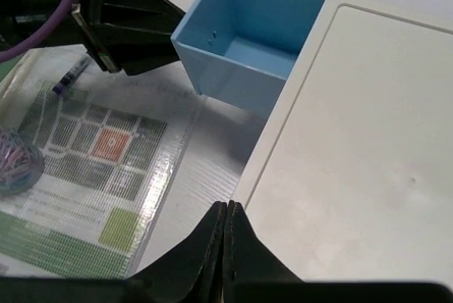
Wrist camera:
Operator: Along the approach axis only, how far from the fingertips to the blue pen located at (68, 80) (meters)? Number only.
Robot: 0.286
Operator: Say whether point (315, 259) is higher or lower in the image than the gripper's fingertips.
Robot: lower
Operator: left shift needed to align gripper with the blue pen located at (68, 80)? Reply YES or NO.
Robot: YES
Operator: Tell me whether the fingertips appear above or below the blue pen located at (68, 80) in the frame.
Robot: below
